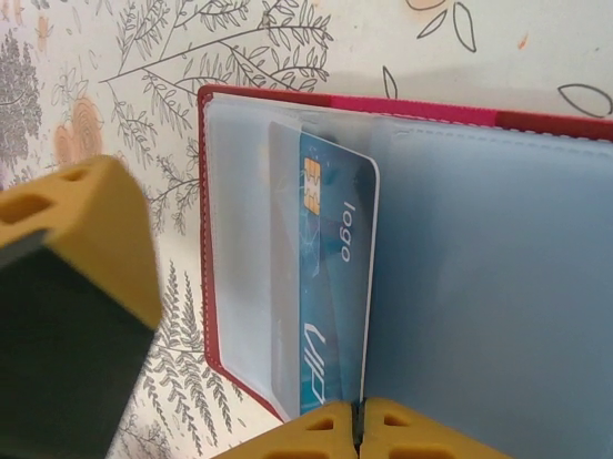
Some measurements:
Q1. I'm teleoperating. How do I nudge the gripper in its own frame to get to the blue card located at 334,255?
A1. Move 0.6 centimeters left, 2.8 centimeters up and 2.6 centimeters forward.

